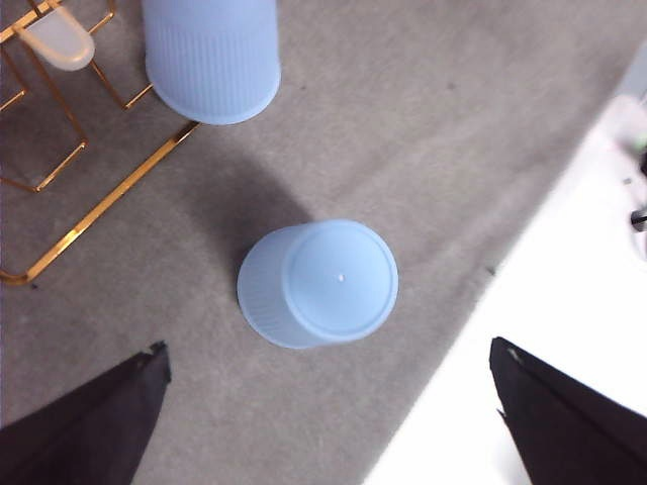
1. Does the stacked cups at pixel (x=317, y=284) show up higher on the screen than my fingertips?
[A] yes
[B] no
A
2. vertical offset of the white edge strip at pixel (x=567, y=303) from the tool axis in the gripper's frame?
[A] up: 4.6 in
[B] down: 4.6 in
B
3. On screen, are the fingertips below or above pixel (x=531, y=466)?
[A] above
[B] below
A
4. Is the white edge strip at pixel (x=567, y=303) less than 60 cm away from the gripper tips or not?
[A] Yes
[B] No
A
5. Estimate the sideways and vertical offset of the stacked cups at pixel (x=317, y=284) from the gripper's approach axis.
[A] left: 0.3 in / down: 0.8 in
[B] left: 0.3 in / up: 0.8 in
A
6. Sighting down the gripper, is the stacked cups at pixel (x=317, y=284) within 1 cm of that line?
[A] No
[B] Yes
A
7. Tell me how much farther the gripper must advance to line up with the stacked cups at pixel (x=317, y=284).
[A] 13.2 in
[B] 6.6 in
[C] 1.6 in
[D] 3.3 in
D
